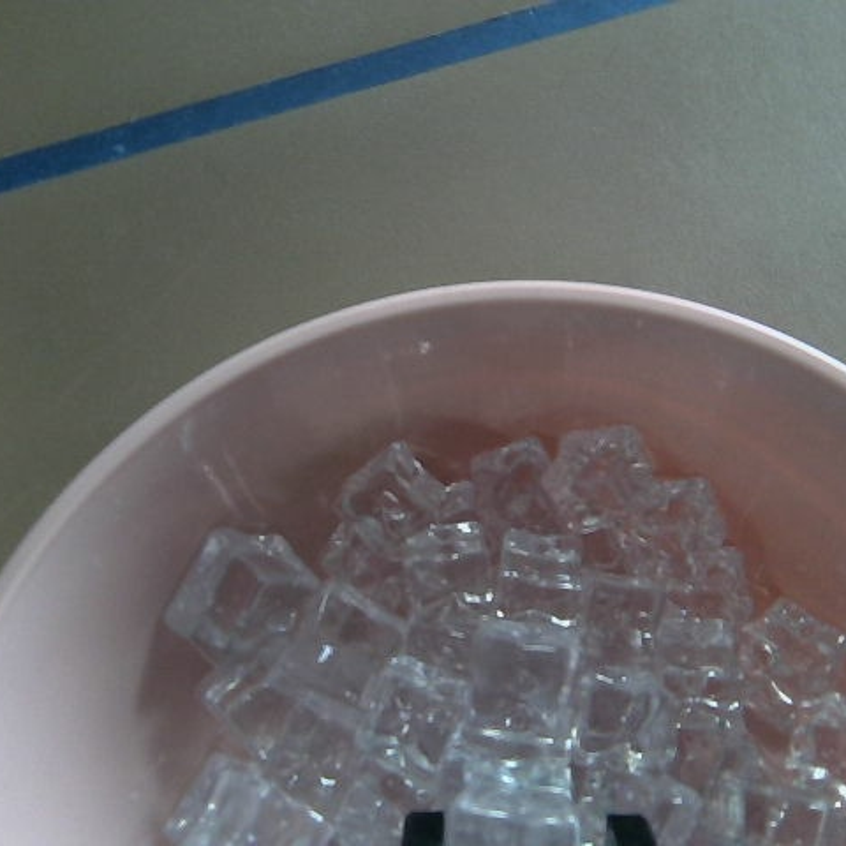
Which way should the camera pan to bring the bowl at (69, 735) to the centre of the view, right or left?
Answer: left
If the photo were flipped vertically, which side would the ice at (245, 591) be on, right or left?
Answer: left
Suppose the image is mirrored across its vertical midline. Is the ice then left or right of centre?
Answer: right
